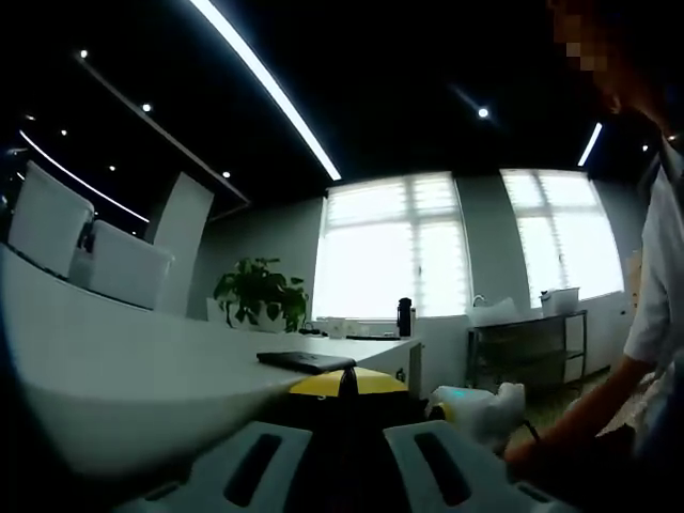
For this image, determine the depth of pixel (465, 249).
2.28 meters.
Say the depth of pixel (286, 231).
Roughly 3.29 meters from the viewpoint.
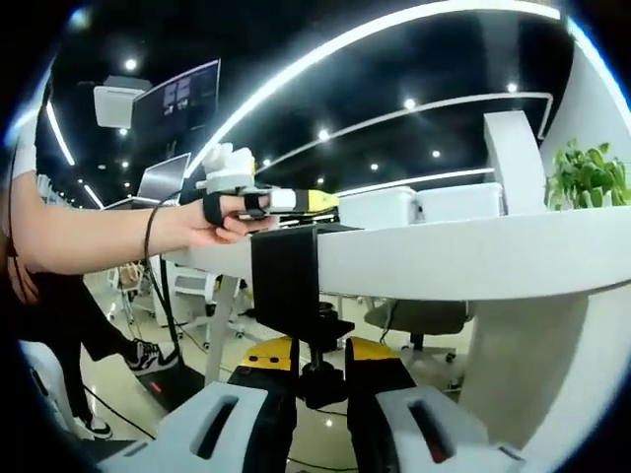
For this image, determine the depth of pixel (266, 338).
1.47 meters.
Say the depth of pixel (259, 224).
Roughly 0.29 meters from the viewpoint.
